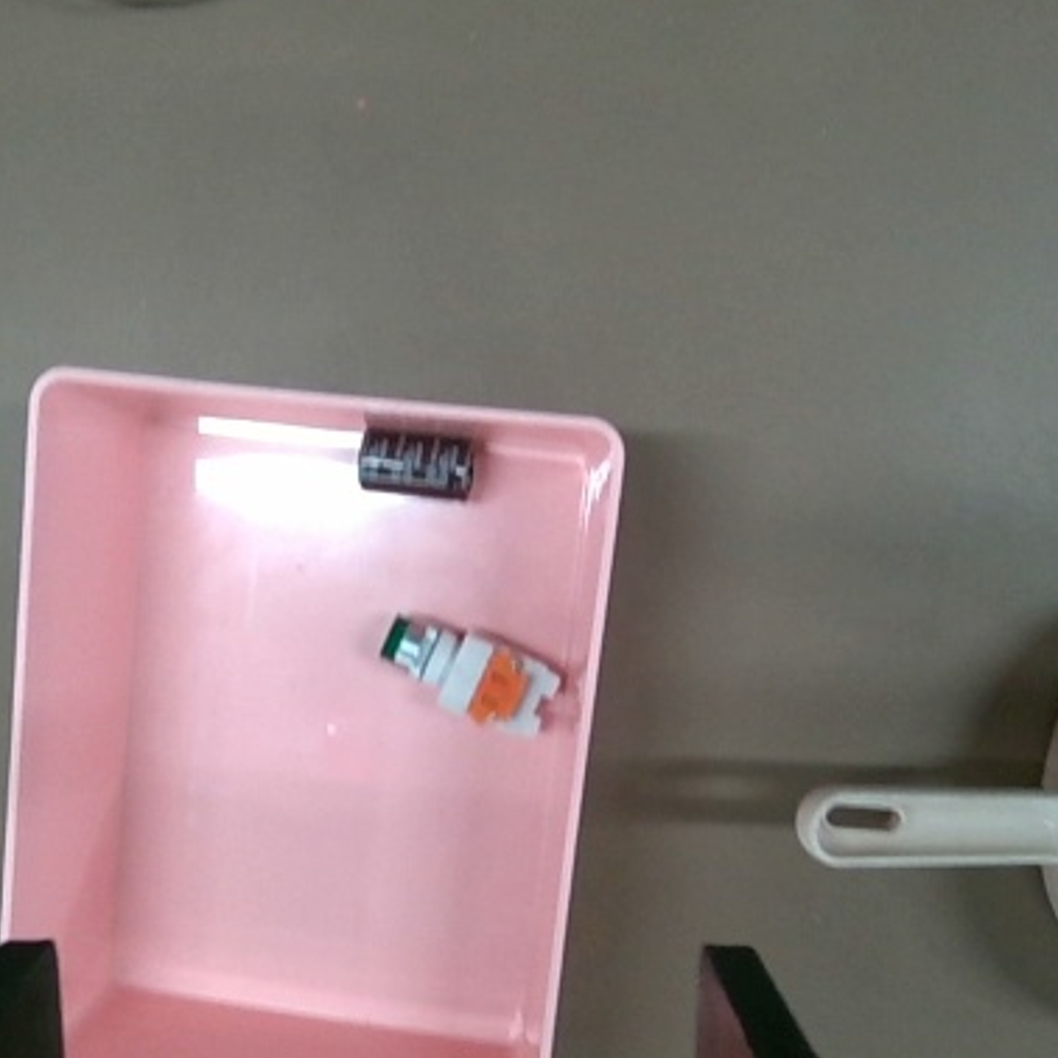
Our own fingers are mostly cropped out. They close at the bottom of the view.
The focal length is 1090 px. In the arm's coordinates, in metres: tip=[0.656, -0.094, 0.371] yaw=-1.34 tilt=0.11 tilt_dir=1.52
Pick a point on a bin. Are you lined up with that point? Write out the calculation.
Bin: at (76, 754)
Where the gripper would land: (503, 688)
Offset right in the image ≈ -0.199 m
Offset up in the image ≈ -0.027 m
Image right, in the arm's axes = (cos(yaw), sin(yaw)) = (cos(-1.34), sin(-1.34)) = (0.229, -0.973)
Image up, in the arm's axes = (-sin(yaw), cos(yaw)) = (0.973, 0.229)
Move = offset right × image right + offset up × image up = -0.199 × (0.229, -0.973) + (-0.027) × (0.973, 0.229) = (-0.072, 0.187) m
Target = tip + move = (0.656, -0.094) + (-0.072, 0.187) = (0.584, 0.093) m
Length of the move = √((-0.072)² + 0.187²) = 0.200 m
Lined up (within 0.02 m)? 0.200 ≥ 0.02, so no
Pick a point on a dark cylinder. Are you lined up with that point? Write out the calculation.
Dark cylinder: at (415, 460)
Where the gripper would land: (503, 688)
Offset right in the image ≈ -0.038 m
Offset up in the image ≈ 0.108 m
Image right, in the arm's axes = (cos(yaw), sin(yaw)) = (cos(-1.34), sin(-1.34)) = (0.229, -0.973)
Image up, in the arm's axes = (-sin(yaw), cos(yaw)) = (0.973, 0.229)
Move = offset right × image right + offset up × image up = -0.038 × (0.229, -0.973) + 0.108 × (0.973, 0.229) = (0.096, 0.062) m
Target = tip + move = (0.656, -0.094) + (0.096, 0.062) = (0.752, -0.032) m
Length of the move = √(0.096² + 0.062²) = 0.114 m
Lined up (within 0.02 m)? 0.114 ≥ 0.02, so no
